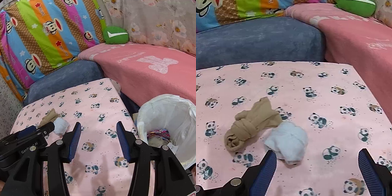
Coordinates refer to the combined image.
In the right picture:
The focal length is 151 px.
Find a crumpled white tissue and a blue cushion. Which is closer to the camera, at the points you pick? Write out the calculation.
Crumpled white tissue: pixel (288, 142), depth: about 20.7 cm
Blue cushion: pixel (252, 43), depth: about 55.3 cm
Depths: 20.7 < 55.3
Closer to the camera: crumpled white tissue
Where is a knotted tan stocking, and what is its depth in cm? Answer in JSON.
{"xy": [248, 125], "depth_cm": 21.7}
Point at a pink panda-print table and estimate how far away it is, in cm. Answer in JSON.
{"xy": [218, 99], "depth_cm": 29.2}
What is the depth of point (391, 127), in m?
0.310
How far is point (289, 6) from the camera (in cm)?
87.6
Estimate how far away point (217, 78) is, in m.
0.345
